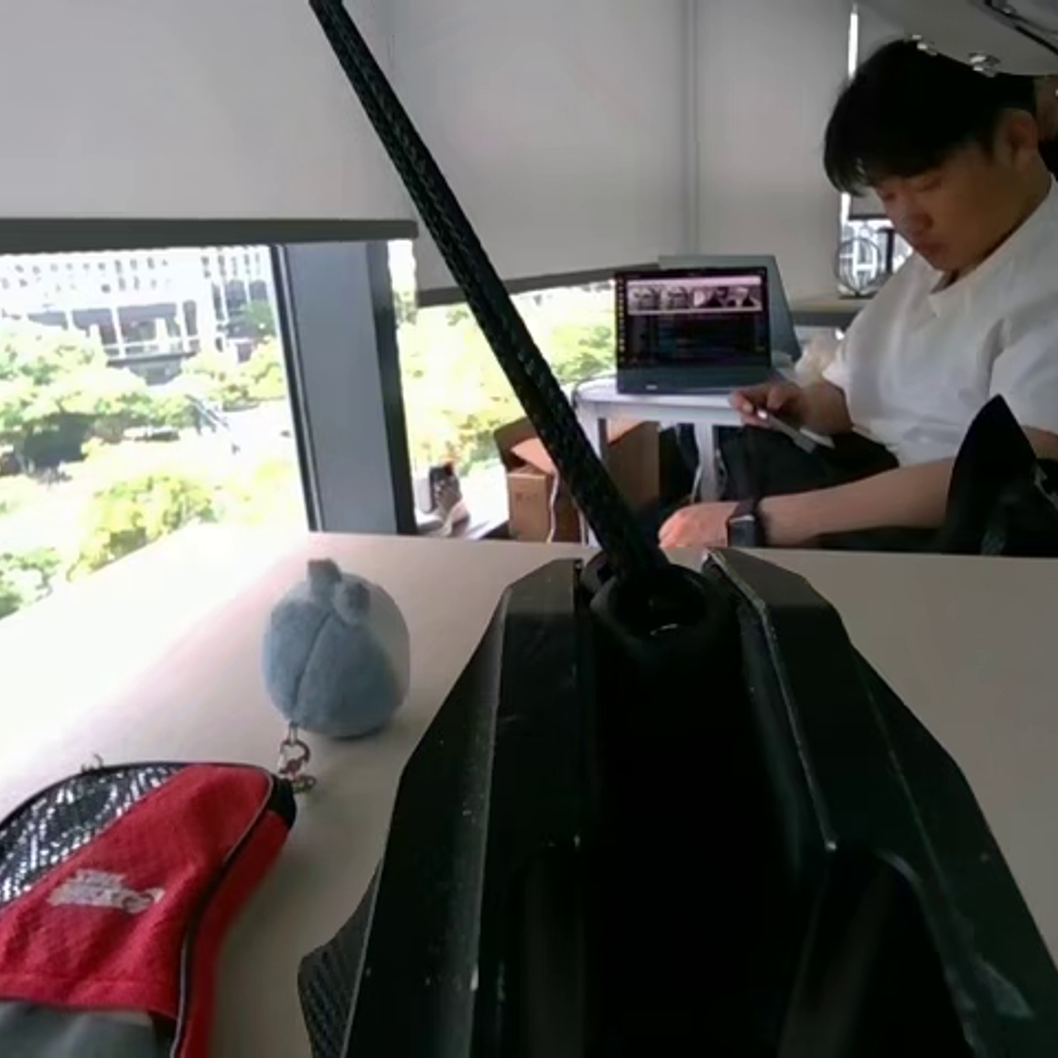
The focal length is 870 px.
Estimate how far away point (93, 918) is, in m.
0.271
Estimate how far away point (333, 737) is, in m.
0.400
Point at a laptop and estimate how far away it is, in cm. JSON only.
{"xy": [691, 325], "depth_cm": 120.1}
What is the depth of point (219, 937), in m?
0.278
